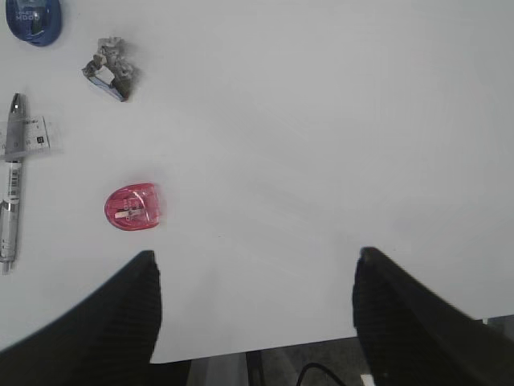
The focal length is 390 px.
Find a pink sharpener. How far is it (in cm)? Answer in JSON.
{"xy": [134, 207], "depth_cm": 32.0}
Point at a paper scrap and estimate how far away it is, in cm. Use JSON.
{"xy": [111, 68], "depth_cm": 30.5}
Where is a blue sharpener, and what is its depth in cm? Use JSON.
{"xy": [34, 20], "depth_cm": 30.4}
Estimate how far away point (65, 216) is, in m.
0.335
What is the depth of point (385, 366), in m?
0.097
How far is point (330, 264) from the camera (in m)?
0.343
